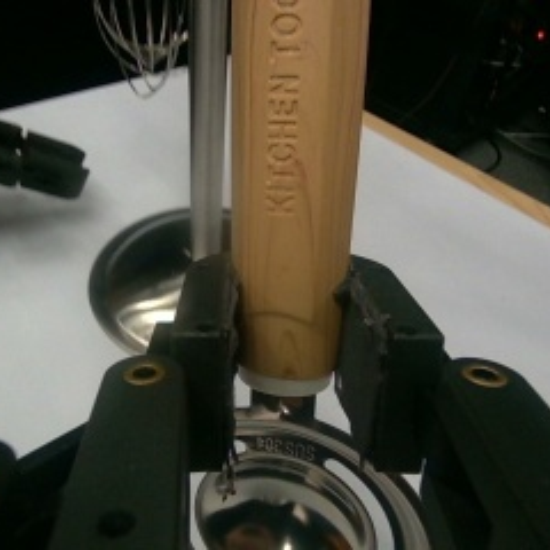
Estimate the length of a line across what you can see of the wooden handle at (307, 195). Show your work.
True span ≈ 2.2 cm
Opposite edges: (232, 191), (354, 199)
Apparent span = sqrt((354 - 232)^2 + (199 - 191)^2) = 122 px
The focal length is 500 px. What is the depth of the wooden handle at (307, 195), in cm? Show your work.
Distance = focal length * true span / apparent span = 500 * 2.2 / 122 = 9.0 cm
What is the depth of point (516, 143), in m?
1.779
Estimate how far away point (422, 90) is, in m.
1.539
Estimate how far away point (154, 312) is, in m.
0.298
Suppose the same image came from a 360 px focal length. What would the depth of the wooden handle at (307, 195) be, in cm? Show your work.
Distance = focal length * true span / apparent span = 360 * 2.2 / 122 = 6.5 cm
